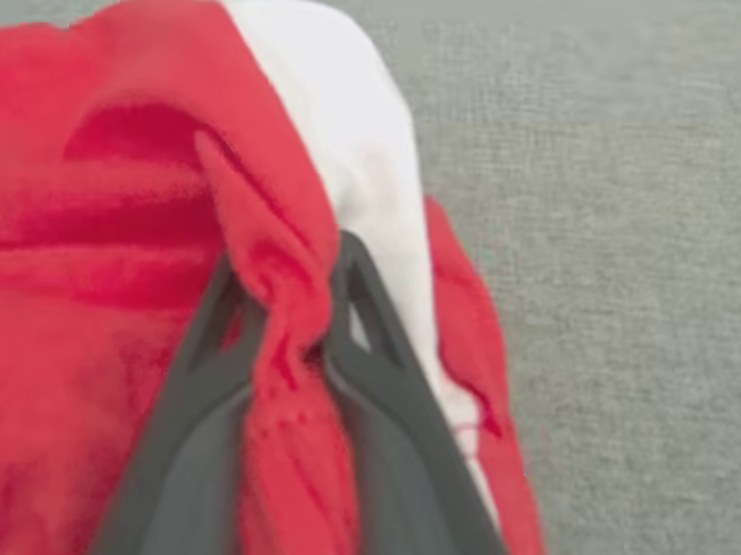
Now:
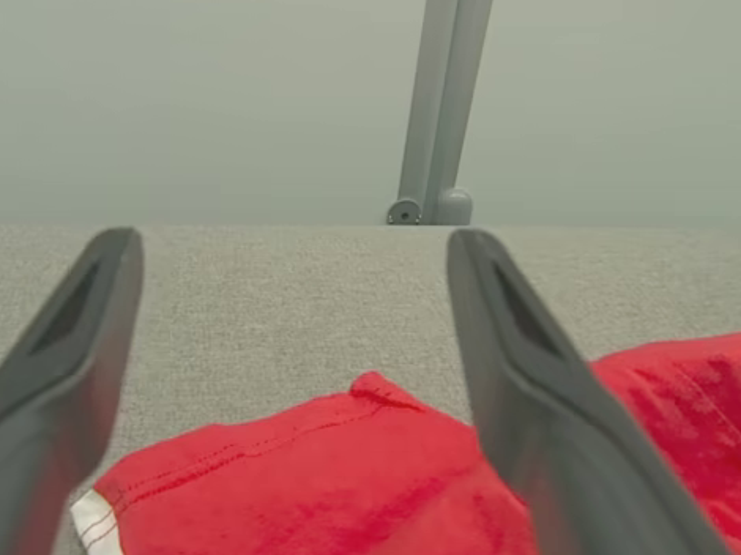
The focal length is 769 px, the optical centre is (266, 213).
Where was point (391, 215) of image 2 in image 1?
out of view
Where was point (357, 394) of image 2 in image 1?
out of view
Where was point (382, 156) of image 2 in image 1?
out of view
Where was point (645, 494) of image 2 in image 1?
on the gripper
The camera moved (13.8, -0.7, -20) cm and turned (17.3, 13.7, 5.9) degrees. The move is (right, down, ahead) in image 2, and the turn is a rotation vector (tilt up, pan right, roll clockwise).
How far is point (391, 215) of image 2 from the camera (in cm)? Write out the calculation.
In image 1: out of view, so can't triangulate
Estimated depth ≈ 83.3 cm
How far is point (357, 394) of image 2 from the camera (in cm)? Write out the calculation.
In image 1: out of view, so can't triangulate
Estimated depth ≈ 33.9 cm
